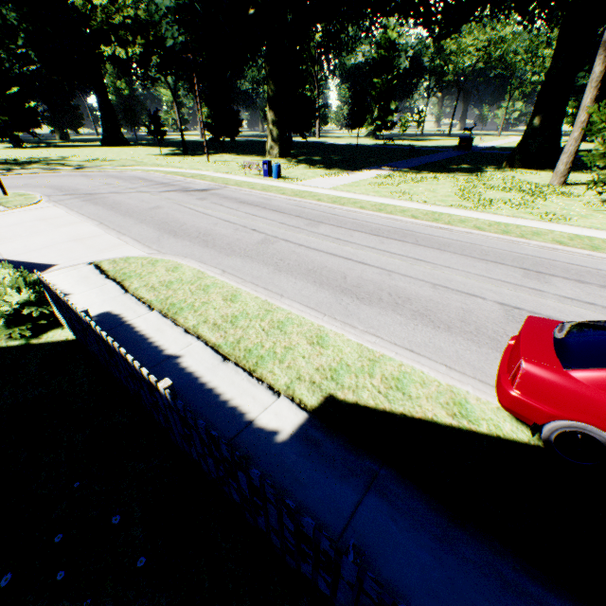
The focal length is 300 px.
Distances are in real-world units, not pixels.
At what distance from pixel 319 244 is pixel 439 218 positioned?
6.28 meters

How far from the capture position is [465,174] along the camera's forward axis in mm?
24797

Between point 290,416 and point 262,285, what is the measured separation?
446 cm

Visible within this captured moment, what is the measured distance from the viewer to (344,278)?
8602mm

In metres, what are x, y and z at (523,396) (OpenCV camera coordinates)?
(2.83, 1.20, 3.90)

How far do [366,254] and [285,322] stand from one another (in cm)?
484

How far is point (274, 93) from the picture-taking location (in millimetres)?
33000

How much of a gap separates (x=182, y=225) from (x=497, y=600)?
44.8 ft

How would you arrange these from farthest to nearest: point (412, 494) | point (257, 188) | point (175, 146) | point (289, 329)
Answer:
1. point (175, 146)
2. point (257, 188)
3. point (289, 329)
4. point (412, 494)

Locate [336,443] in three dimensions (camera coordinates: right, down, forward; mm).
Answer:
(457, 1911, 4117)

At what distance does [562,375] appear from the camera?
3633mm

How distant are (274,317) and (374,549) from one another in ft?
14.6

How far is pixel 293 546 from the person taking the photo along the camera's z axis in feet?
8.89

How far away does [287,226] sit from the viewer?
1279 centimetres

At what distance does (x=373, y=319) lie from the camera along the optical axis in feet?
22.5

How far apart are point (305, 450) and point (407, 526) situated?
1415 millimetres

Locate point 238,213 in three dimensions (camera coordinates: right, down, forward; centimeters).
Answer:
(-313, -431, 1461)

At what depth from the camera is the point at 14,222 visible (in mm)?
13320

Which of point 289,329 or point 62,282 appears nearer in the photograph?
point 289,329

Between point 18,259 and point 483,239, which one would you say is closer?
point 18,259

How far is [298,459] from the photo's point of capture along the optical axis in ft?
12.9

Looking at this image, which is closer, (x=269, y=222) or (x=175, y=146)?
(x=269, y=222)

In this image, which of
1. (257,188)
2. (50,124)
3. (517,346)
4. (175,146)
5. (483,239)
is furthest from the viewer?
(50,124)
